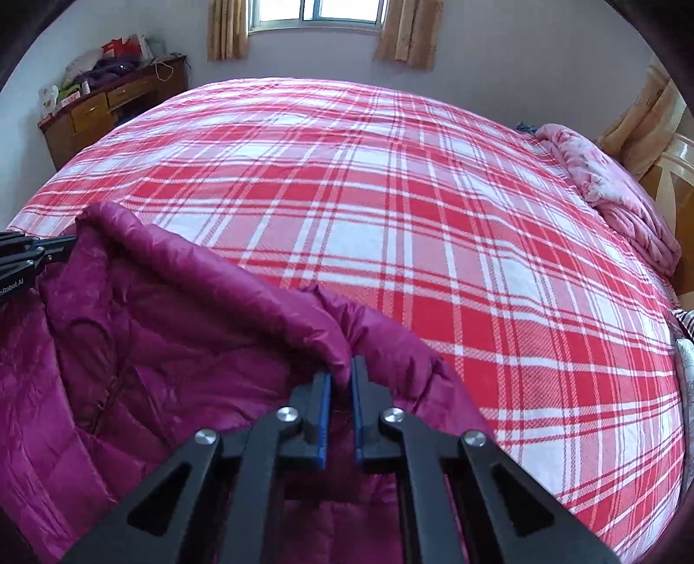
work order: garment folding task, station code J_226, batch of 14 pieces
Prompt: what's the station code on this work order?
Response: the station code is J_226.

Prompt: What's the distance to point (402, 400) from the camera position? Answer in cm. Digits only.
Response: 12.0

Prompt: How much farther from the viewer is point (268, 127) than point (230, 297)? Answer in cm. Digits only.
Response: 26.2

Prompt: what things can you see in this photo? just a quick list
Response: jacket, bed, desk, window, curtains, grippers, folded bedding

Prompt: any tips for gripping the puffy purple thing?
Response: pinch gently, don't snag the fabric

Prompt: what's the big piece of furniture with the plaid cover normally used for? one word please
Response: sleeping

